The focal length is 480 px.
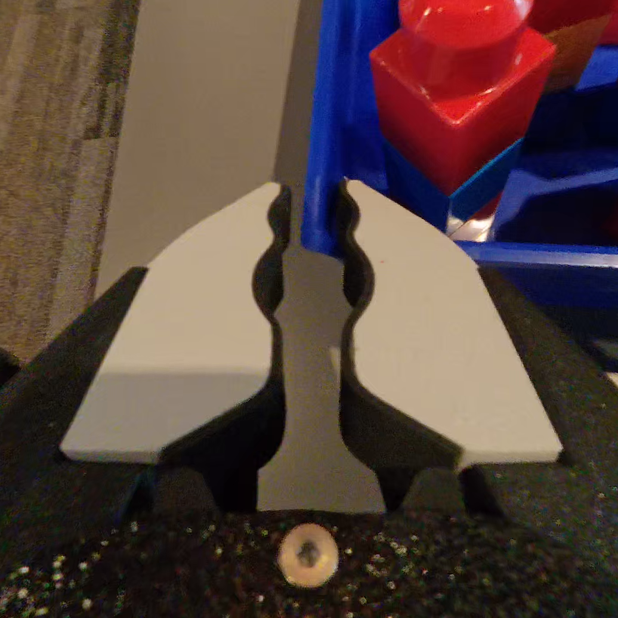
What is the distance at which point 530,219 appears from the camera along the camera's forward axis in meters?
0.204

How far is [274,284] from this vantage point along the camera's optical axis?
107 mm

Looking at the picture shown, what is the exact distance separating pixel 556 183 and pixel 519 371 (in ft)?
0.528

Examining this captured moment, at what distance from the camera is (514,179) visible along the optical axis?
208 mm

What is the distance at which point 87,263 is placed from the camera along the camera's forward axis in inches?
46.12

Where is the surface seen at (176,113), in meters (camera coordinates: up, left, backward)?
(0.115, 0.075, -0.260)

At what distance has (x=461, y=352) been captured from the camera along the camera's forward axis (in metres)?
0.081

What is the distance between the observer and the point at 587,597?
5.3 cm

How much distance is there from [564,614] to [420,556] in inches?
0.54

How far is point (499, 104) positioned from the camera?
113 mm

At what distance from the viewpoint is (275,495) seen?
0.696 feet

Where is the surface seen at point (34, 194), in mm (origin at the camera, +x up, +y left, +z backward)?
(321, 728, -1249)

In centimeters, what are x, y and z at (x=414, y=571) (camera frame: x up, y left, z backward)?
(-2.5, -1.1, -5.4)

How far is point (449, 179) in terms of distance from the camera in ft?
0.439
